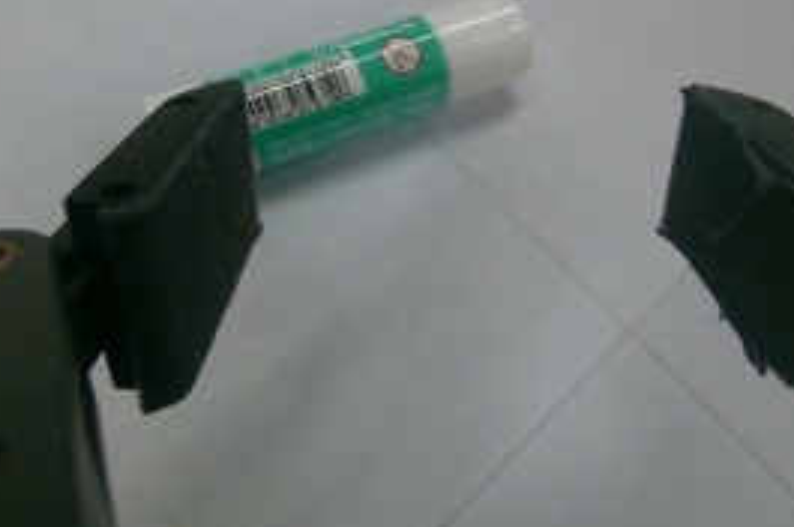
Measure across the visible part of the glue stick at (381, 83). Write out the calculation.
Actual size ≈ 2.3 cm
Edges: (365, 35), (395, 123)
Size in the image = √((395 - 365)² + (123 - 35)²) = 93 px
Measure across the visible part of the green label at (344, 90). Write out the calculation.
Actual size ≈ 2.3 cm
Edges: (330, 45), (359, 136)
Size in the image = √((359 - 330)² + (136 - 45)²) = 96 px
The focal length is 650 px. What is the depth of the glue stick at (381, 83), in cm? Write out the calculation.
Distance from the camera = focal length × actual size / size in the image = 650 × 2.3 / 93 = 16.1 cm
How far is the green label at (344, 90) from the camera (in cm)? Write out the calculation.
Distance from the camera = focal length × actual size / size in the image = 650 × 2.3 / 96 = 15.6 cm
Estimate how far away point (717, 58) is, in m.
0.200
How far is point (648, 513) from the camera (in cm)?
13.6
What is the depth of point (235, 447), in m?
0.134
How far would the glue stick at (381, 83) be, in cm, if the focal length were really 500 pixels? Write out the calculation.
Distance from the camera = focal length × actual size / size in the image = 500 × 2.3 / 93 = 12.4 cm
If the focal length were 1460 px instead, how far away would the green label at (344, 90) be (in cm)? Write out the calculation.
Distance from the camera = focal length × actual size / size in the image = 1460 × 2.3 / 96 = 35.0 cm
